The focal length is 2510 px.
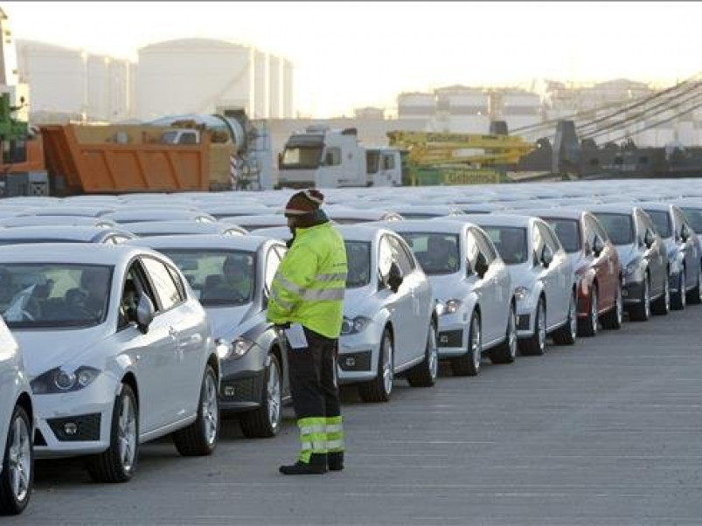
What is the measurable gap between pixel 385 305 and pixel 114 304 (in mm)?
5782

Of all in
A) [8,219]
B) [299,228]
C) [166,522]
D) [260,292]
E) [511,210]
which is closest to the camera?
[166,522]

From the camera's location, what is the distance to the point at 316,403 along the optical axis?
14374 millimetres

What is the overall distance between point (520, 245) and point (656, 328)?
4.12 meters

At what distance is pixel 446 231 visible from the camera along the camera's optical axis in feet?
79.7

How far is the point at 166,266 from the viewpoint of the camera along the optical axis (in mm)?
15892

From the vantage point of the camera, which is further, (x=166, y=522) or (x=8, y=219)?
(x=8, y=219)

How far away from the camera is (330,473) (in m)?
14.6

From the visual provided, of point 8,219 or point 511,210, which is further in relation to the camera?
point 511,210

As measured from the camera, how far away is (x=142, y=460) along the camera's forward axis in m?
15.5

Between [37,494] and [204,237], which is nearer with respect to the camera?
[37,494]

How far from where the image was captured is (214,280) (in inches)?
718

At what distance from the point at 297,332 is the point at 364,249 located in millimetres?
6607

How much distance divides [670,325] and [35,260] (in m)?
17.1

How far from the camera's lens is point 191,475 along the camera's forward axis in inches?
572

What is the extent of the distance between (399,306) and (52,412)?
717 centimetres

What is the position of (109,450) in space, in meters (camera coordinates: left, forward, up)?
(1.33, 13.78, -1.03)

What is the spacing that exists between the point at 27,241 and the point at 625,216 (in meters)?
14.2

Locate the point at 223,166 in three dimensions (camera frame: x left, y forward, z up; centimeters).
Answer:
(367, 7211, 278)

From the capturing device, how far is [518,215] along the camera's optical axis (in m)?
28.0

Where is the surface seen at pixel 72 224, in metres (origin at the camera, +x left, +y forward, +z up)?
(2.92, 26.20, 0.40)

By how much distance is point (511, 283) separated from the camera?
25.3 m

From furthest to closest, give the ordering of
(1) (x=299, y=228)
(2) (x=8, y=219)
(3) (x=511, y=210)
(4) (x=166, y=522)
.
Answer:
1. (3) (x=511, y=210)
2. (2) (x=8, y=219)
3. (1) (x=299, y=228)
4. (4) (x=166, y=522)
